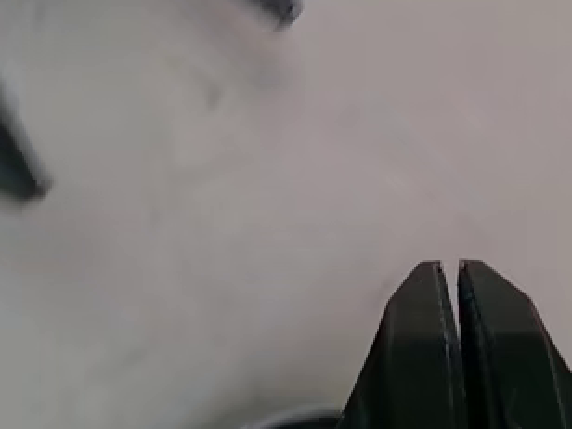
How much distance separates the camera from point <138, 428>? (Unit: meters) 0.170 metres
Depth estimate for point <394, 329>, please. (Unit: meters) 0.081 metres
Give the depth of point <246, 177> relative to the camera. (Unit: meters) 0.195 metres
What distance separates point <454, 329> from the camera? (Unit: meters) 0.082 metres
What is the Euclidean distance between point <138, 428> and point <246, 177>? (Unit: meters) 0.066 metres
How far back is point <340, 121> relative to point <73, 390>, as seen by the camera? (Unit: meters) 0.043 metres
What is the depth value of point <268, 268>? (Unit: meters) 0.193 metres
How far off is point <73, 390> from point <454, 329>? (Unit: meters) 0.109 metres
